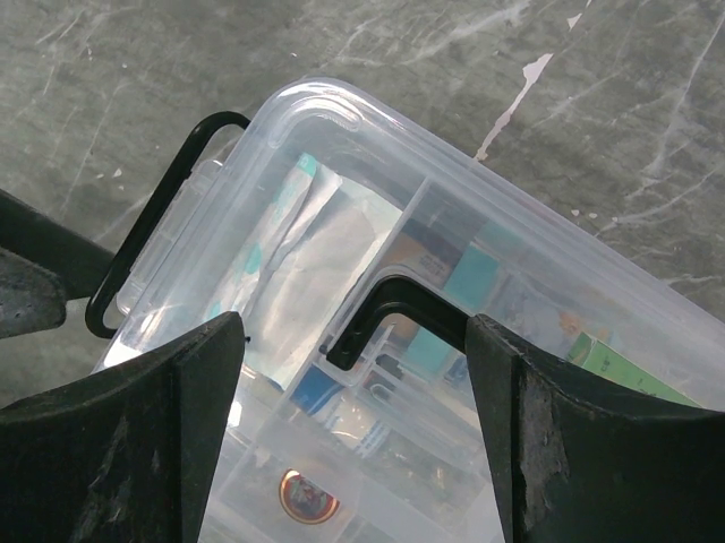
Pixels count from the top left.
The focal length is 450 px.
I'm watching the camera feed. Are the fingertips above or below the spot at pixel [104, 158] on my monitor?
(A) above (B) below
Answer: B
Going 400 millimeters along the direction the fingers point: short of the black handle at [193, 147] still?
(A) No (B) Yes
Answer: A
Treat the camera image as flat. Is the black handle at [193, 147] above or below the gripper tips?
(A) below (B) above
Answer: B
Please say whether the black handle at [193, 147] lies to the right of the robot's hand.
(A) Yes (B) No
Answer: B
